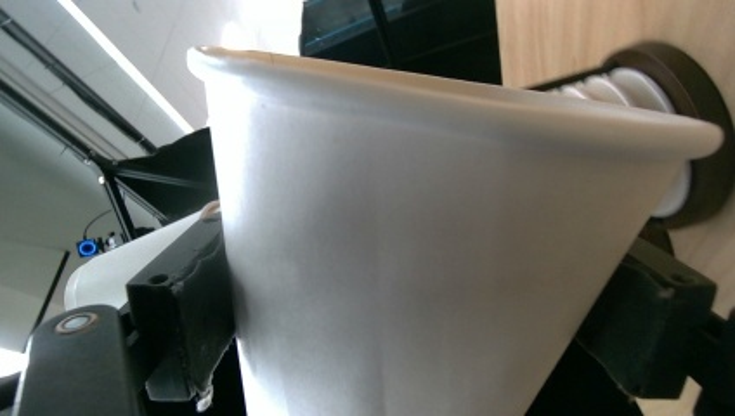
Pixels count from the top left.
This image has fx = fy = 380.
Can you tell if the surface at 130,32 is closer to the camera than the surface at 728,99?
no
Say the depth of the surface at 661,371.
It's about 6.7 centimetres away.
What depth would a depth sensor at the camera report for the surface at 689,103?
That's 16.9 centimetres.
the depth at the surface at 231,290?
Roughly 7.7 centimetres.
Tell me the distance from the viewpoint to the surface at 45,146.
Its depth is about 147.7 centimetres.
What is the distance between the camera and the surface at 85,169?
156.0 centimetres or so.
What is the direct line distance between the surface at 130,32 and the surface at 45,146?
It's about 148.8 centimetres.
